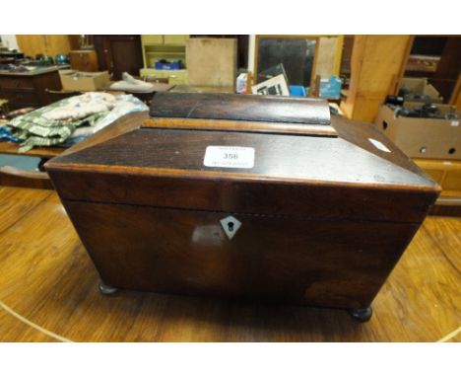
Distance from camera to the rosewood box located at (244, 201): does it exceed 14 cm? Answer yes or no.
yes
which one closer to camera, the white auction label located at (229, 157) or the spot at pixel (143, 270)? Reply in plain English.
Closer: the white auction label located at (229, 157)
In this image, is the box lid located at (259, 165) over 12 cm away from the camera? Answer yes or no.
yes
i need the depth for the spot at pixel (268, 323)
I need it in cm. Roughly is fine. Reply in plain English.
Around 33 cm.
